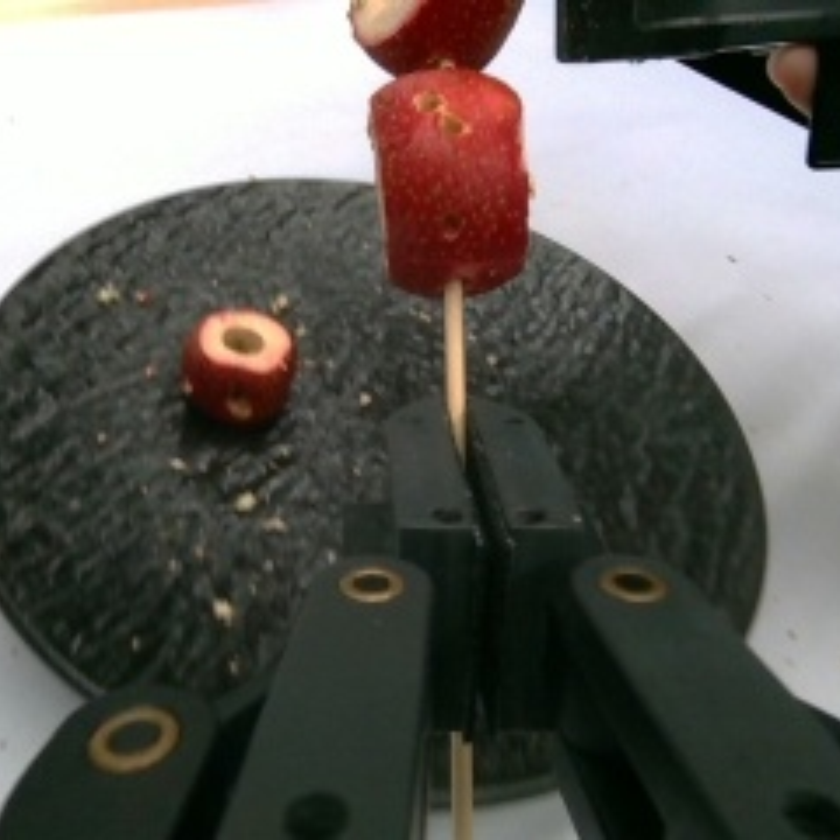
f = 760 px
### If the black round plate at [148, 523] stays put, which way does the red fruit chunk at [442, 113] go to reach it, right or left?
left

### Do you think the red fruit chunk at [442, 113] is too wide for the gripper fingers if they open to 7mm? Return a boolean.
true

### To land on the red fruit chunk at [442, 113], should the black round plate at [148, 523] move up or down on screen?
up

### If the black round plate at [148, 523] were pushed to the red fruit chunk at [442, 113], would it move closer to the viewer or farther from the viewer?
closer

